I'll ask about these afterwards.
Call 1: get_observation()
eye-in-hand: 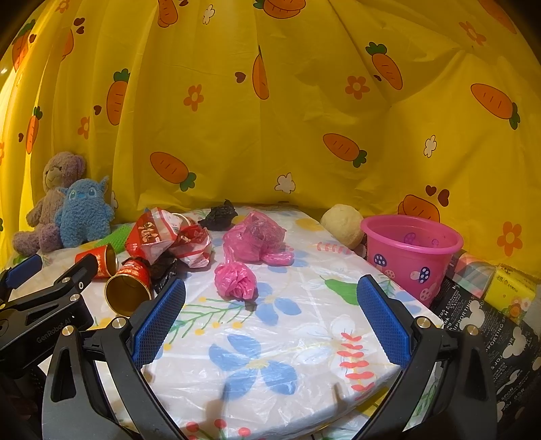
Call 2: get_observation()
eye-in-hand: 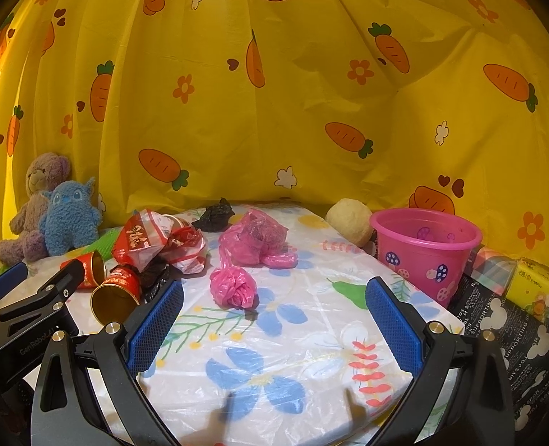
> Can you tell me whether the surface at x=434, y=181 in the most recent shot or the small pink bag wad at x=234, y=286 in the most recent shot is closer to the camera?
The small pink bag wad at x=234, y=286 in the most recent shot is in front.
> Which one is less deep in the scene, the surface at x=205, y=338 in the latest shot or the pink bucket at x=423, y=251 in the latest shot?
The closer one is the surface at x=205, y=338 in the latest shot.
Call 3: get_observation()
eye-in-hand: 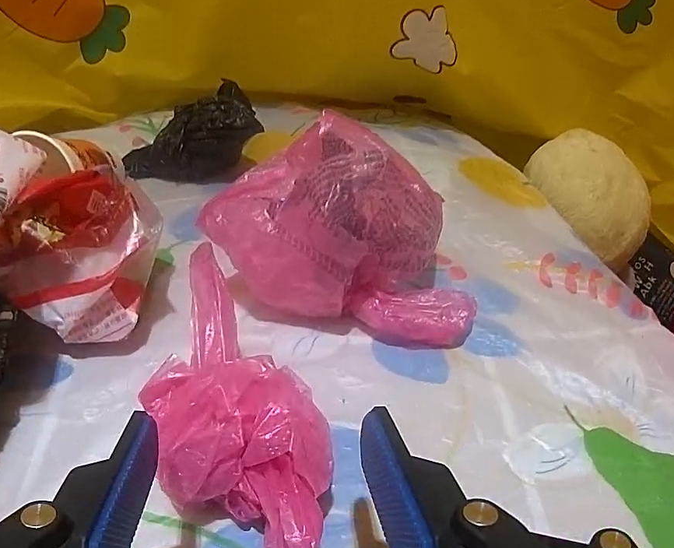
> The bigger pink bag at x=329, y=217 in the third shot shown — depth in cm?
Depth: 20 cm.
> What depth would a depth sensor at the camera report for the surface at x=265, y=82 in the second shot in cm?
Estimated at 47 cm.
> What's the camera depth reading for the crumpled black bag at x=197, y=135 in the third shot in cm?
Maybe 33 cm.
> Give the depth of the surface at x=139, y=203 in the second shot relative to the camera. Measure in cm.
That's 52 cm.
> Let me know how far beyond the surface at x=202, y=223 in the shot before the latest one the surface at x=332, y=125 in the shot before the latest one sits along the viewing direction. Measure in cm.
It's 10 cm farther away.
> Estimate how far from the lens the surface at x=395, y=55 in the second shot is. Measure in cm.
Its depth is about 42 cm.
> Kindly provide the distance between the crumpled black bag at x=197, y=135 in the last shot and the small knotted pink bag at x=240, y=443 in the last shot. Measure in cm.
They're about 26 cm apart.
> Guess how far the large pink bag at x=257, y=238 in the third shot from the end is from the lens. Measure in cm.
Its depth is about 38 cm.
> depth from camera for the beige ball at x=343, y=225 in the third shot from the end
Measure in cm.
Approximately 57 cm.
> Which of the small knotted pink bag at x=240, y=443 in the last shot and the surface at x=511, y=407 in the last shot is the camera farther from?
I'd go with the surface at x=511, y=407 in the last shot.
